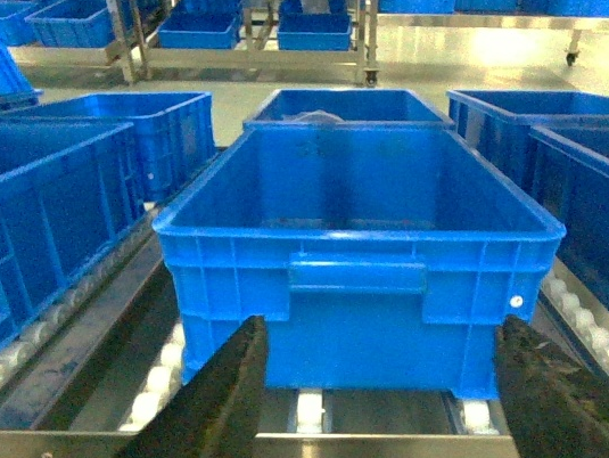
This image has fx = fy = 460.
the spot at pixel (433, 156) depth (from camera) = 72.2cm
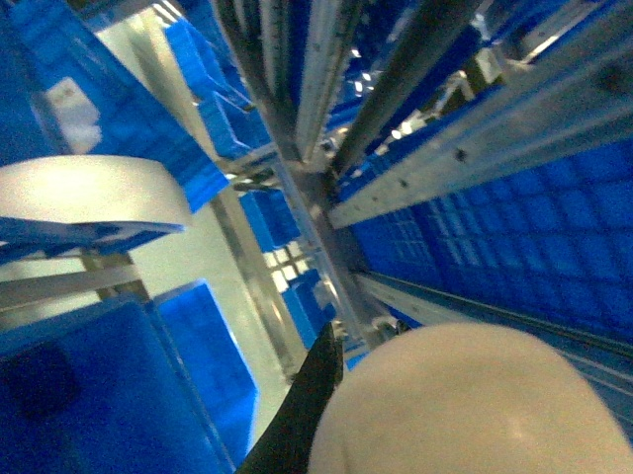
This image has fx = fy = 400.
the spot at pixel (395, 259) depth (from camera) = 62.7cm
